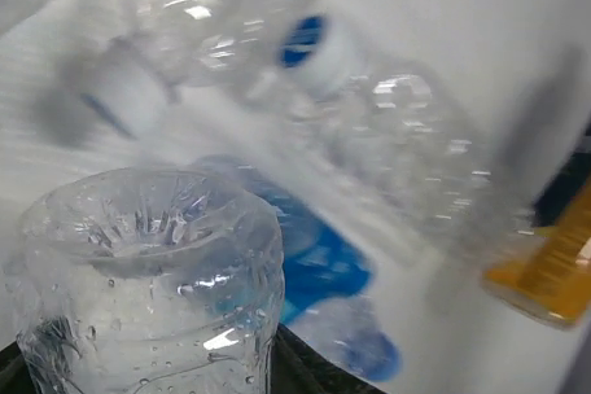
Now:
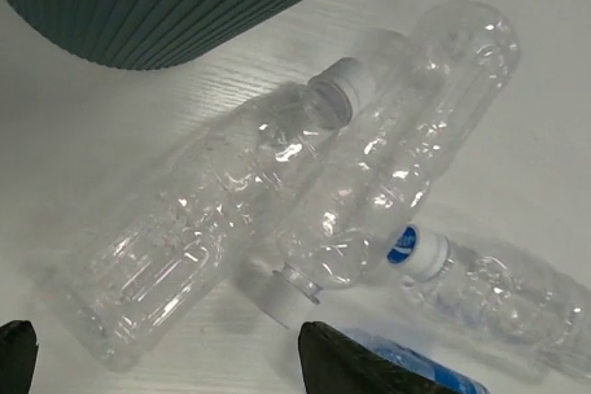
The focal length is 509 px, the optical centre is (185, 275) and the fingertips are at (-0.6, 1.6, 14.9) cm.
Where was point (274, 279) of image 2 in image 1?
[110, 47]
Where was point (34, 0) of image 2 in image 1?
out of view
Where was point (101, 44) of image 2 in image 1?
out of view
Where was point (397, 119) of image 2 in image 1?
out of view
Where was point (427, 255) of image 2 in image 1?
[329, 66]
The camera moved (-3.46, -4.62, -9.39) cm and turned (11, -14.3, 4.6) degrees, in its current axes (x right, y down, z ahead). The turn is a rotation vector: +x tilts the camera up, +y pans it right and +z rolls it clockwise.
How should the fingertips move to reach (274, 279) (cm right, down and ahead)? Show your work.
In image 1: (110, 47)
Lens distortion: small
With the camera's turn undone = (110, 47) rotated by (-11, 14.3, -4.6) degrees = (226, 159)
Shift in y = 159 - 279 = -120 px
Pixels from centre = 159 - 275 = -116 px
Depth = (focal length * move down - pixels from centre * move ahead) / shift = (509 * (-4.62) - (-116) * (-9.39)) / (-120) = (-2351.58 - 1089.24) / (-120) = -3440.82 / (-120) = 28.7 cm
Right of the camera = (x - centre x) * depth / focal length = (274 - 185) * 28.7 / 509 = 5.0 cm
Down from the camera = (y - centre y) * depth / focal length = (279 - 275) * 28.7 / 509 = 0.2 cm
From the fingertips = (right, down, depth) - fingertips = (5.0, 0.2, 28.7) - (-0.6, 1.6, 14.9) = (5.6, -1.4, 13.8) cm
Between the fingers? no
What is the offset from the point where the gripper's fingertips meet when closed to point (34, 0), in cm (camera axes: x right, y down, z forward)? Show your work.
In image 1: out of view, so can't triangulate
Depth ~ 21.4 cm
Right of the camera = (x - centre x) * depth / focal length = (34 - 185) * 21.4 / 509 = -6.3 cm
Down from the camera = (y - centre y) * depth / focal length = (0 - 275) * 21.4 / 509 = -11.6 cm
From the fingertips = (right, down, depth) - fingertips = (-6.3, -11.6, 21.4) - (-0.6, 1.6, 14.9) = (-5.7, -13.2, 6.5) cm
Between the fingers? no
